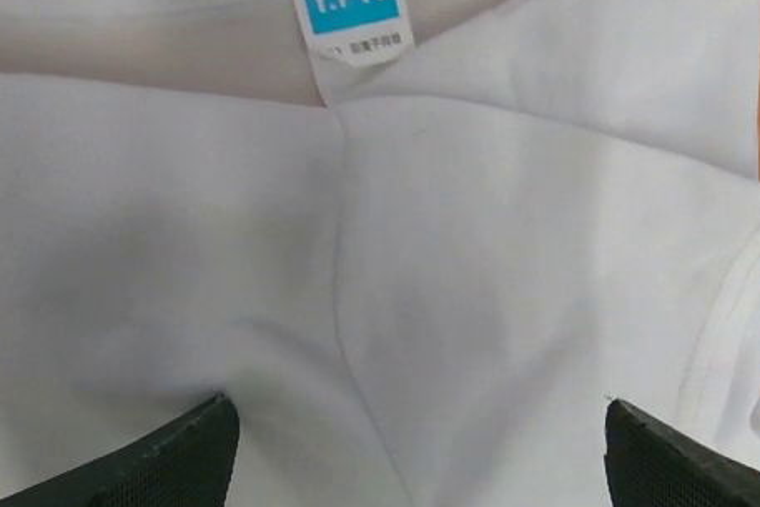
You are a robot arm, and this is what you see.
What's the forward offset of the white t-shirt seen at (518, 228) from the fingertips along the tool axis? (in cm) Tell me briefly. 5.4 cm ahead.
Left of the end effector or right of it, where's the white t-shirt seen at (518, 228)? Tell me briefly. I'm going with right.
